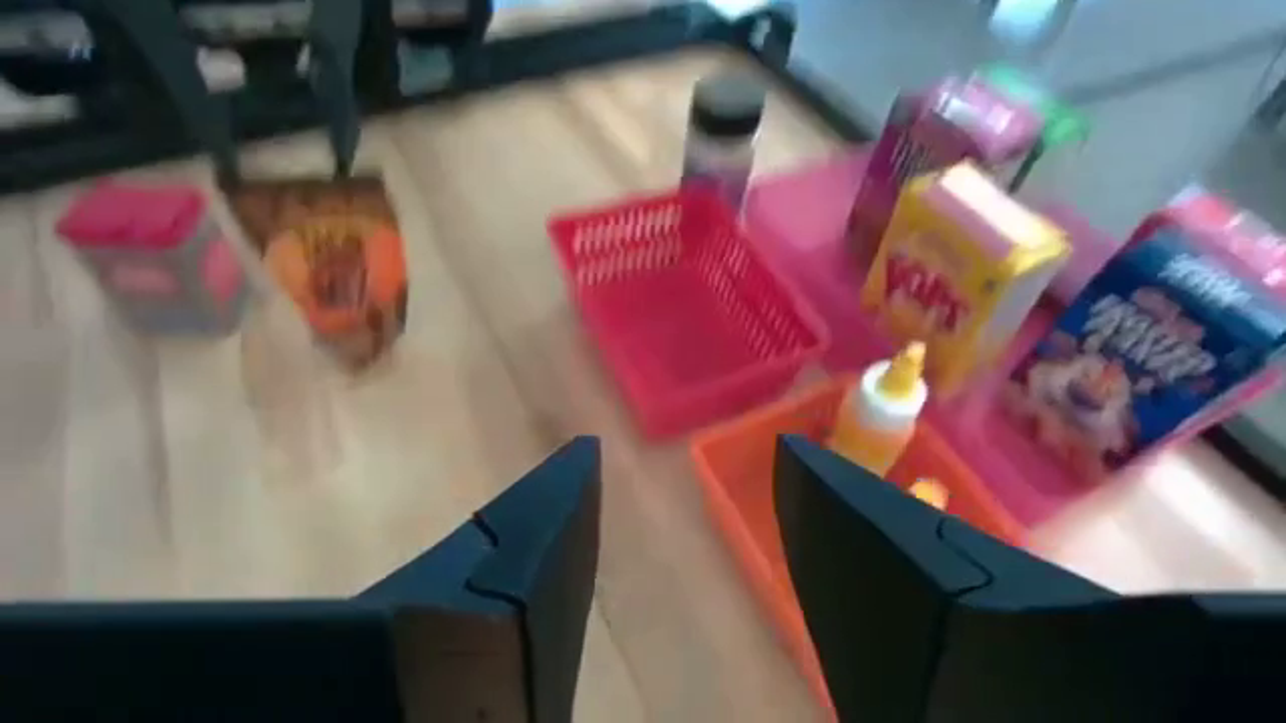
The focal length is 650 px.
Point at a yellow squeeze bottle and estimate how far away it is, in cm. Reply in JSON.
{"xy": [881, 404], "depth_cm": 27.3}
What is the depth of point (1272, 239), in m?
0.306
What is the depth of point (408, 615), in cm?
3.5
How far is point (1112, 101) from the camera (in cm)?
212.4
